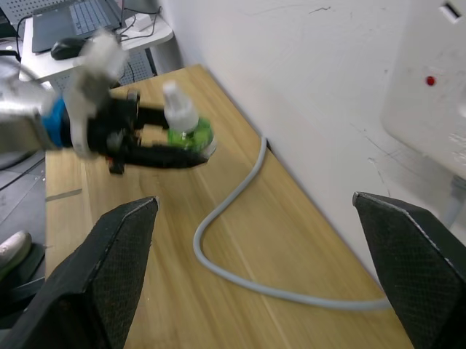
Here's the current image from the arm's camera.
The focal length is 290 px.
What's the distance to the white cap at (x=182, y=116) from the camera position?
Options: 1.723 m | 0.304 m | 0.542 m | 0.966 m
0.304 m
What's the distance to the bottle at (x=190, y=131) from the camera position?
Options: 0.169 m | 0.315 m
0.315 m
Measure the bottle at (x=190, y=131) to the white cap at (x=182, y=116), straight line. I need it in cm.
1.9 cm
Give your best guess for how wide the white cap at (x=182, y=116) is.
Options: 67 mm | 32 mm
32 mm
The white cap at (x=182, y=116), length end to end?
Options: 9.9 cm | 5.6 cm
5.6 cm
